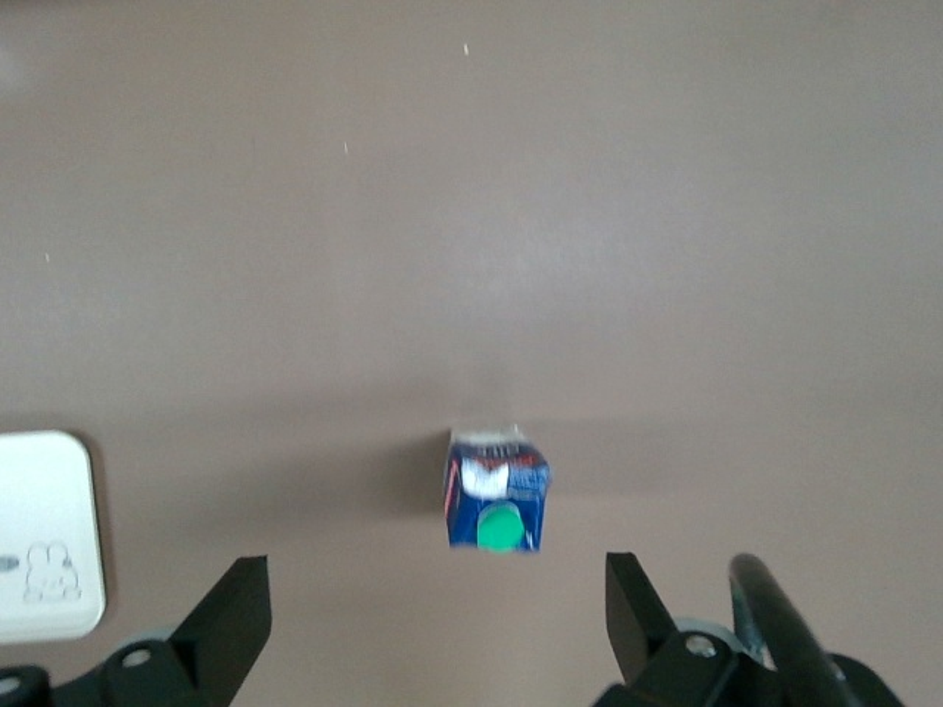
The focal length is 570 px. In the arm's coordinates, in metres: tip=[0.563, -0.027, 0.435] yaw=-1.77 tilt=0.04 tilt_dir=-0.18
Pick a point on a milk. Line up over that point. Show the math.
Milk: pixel (498, 492)
Going straight down, the gripper lands at: (461, 383)
Gap right in the picture ≈ 0.029 m
Gap up in the picture ≈ -0.055 m
Picture right, in the arm's axes = (cos(yaw), sin(yaw)) = (cos(-1.77), sin(-1.77)) = (-0.198, -0.980)
Picture up, in the arm's axes = (-sin(yaw), cos(yaw)) = (0.980, -0.198)
Move = gap right × picture right + gap up × picture up = 0.029 × (-0.198, -0.980) + (-0.055) × (0.980, -0.198) = (-0.060, -0.018) m
Target = tip + move = (0.563, -0.027) + (-0.060, -0.018) = (0.503, -0.045) m
Length of the move = √((-0.060)² + (-0.018)²) = 0.063 m
Already lined up (within 0.02 m)? 0.063 ≥ 0.02, so no
